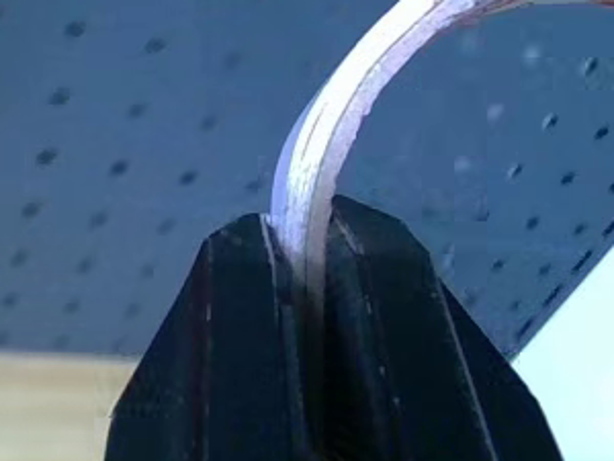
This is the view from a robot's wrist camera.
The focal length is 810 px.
Looking through the camera, pixel [406, 394] is about 0.065 metres away.
Along the camera's viewing axis, pixel [584, 85] is 0.326 metres out.
In the real scene, pixel [490, 421] and pixel [211, 89] are separated by 0.224 metres, point to point.
The camera is separated from pixel [291, 275] by 0.082 metres.
The actual distance between pixel [117, 85] and pixel [584, 85] is close to 0.183 metres.
Of pixel [340, 232] and pixel [211, 89], the lower depth value goes to pixel [340, 232].
